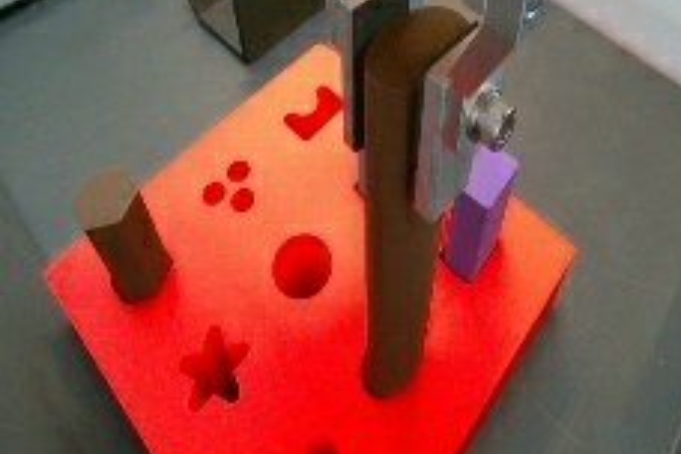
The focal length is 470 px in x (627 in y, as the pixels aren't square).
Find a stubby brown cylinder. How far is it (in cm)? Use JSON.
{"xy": [401, 249], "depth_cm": 16.2}
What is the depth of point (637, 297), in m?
0.329
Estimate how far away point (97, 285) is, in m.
0.271
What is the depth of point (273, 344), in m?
0.256
